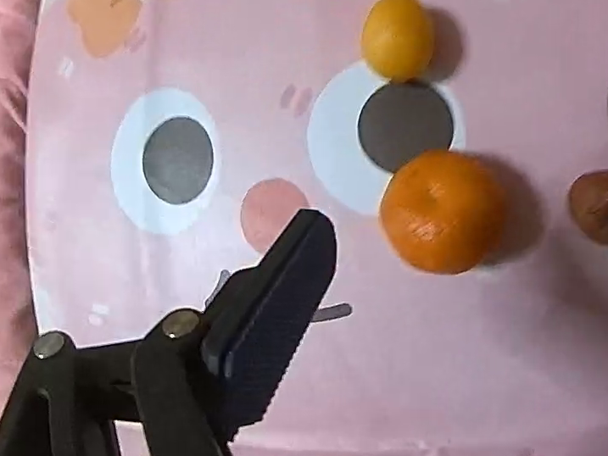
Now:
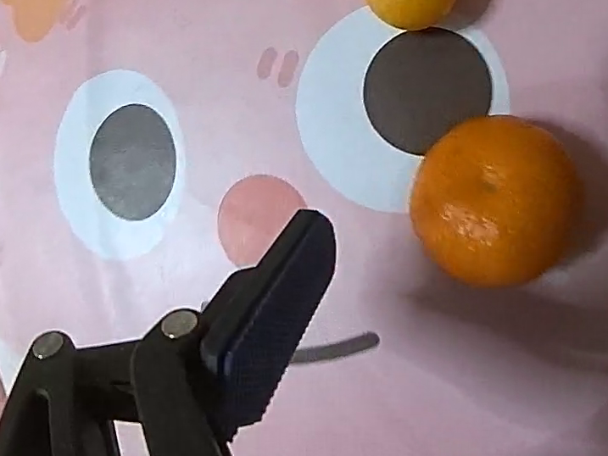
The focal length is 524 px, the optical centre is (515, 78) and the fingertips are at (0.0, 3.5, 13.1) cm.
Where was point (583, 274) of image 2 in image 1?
[509, 274]
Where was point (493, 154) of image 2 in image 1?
[439, 177]
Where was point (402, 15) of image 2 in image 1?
[387, 70]
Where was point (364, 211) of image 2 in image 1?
[352, 213]
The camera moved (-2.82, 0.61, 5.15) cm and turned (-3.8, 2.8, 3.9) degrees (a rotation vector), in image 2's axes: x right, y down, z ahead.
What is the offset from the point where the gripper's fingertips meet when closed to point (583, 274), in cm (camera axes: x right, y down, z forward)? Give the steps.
Match in image 1: (509, 274)
Lens distortion: small
Corrected for the turn = (509, 274) rotated by (3.8, -2.8, -3.9) degrees = (496, 236)
Disparity in x = 496 - 583 = -87 px
Pixels from centre = 496 - 515 = -19 px
Depth = (focal length · move right - pixels from centre · move ahead) / disparity = (524 · (-2.82) - (-19) · 5.15) / (-87) = (-1477.68 - (-97.85)) / (-87) = -1379.83 / (-87) = 15.9 cm
Right of the camera ≈ 2.2 cm
Down from the camera ≈ 6.3 cm
Offset = (right, down, depth) - fingertips = (2.2, 6.3, 15.9) - (0.0, 3.5, 13.1) = (2.2, 2.8, 2.8) cm
Between the fingers? no
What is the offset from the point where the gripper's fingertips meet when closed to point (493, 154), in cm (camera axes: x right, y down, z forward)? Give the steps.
Match in image 1: (439, 177)
Lens distortion: small
Corrected for the turn = (439, 177) rotated by (3.8, -2.8, -3.9) degrees = (419, 148)
Disparity in x = 419 - 493 = -74 px
Pixels from centre = 419 - 515 = -96 px
Depth = (focal length · move right - pixels from centre · move ahead) / disparity = (524 · (-2.82) - (-96) · 5.15) / (-74) = (-1477.68 - (-494.4)) / (-74) = -983.28 / (-74) = 13.3 cm
Right of the camera = (x - centre x) · depth / focal length = (493 - 515) · 13.3 / 524 = -0.6 cm
Down from the camera = (y - centre y) · depth / focal length = (154 - 78) · 13.3 / 524 = 1.9 cm
Offset = (right, down, depth) - fingertips = (-0.6, 1.9, 13.3) - (0.0, 3.5, 13.1) = (-0.6, -1.6, 0.2) cm
Between the fingers? maybe
